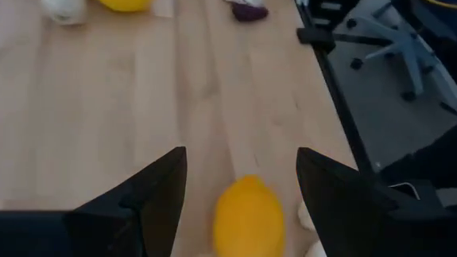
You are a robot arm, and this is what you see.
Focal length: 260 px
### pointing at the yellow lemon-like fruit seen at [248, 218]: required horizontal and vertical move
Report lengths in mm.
9 right; 77 down

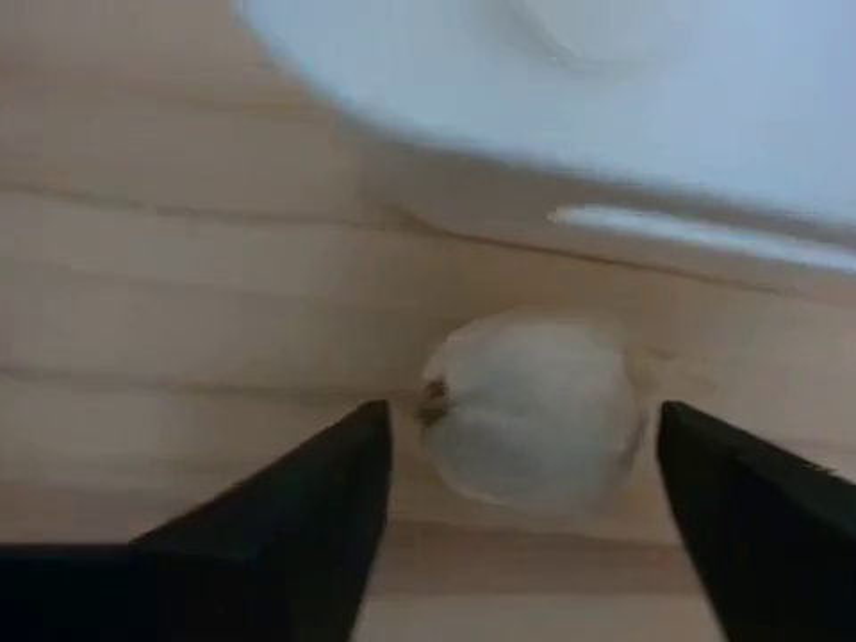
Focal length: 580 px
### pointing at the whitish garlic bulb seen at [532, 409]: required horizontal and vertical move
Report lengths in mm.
1 left; 5 up

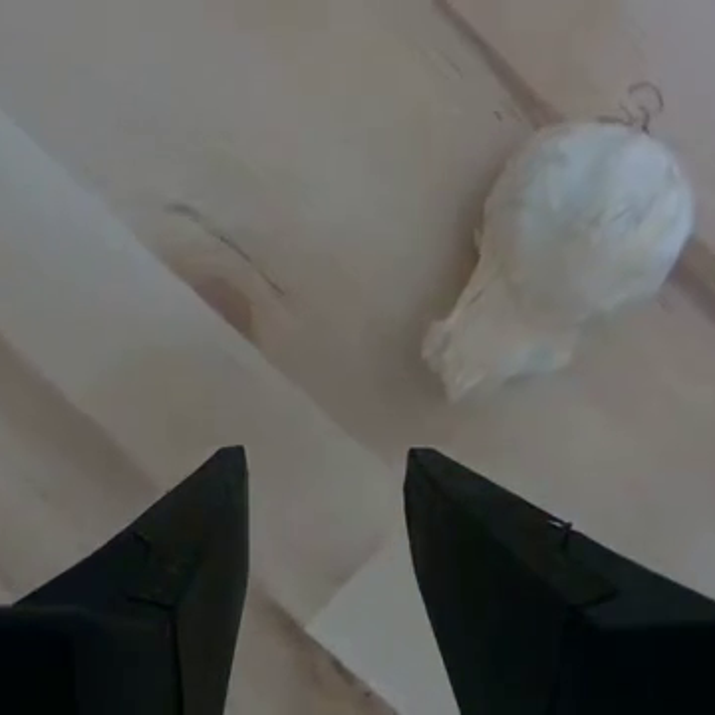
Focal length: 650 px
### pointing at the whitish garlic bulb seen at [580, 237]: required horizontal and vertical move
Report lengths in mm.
52 right; 33 up

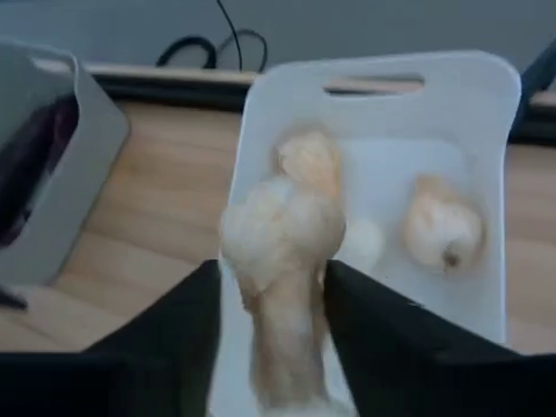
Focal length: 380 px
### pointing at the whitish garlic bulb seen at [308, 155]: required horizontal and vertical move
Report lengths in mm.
33 right; 3 up

